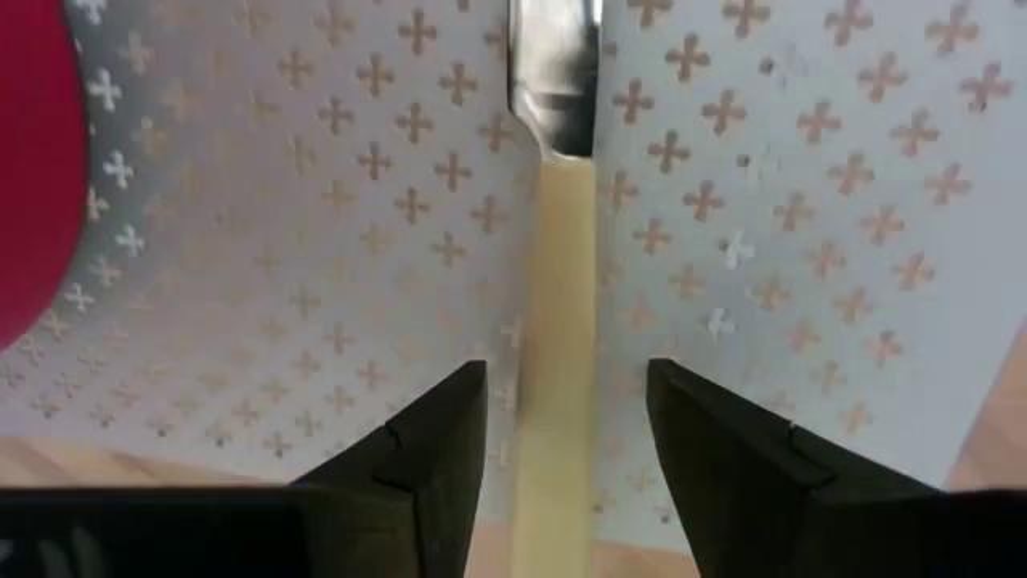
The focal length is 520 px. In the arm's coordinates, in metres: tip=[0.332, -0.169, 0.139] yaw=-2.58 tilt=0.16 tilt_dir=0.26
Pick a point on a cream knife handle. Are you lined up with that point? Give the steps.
Cream knife handle: pixel (557, 400)
Where the gripper would land: (565, 379)
Offset right in the image ~ -0.001 m
Offset up in the image ~ -0.002 m
Image right, in the arm's axes = (cos(yaw), sin(yaw)) = (cos(-2.58), sin(-2.58)) = (-0.846, -0.533)
Image up, in the arm's axes = (-sin(yaw), cos(yaw)) = (0.533, -0.846)
Move = offset right * image right + offset up * image up = -0.001 * (-0.846, -0.533) + (-0.002) * (0.533, -0.846) = (0.000, 0.002) m
Goal = tip + move = (0.332, -0.169) + (0.000, 0.002) = (0.332, -0.167) m
Distance to move = sqrt(0.000**2 + 0.002**2) = 0.002 m
Lined up (within 0.02 m)? 0.002 < 0.02, so yes
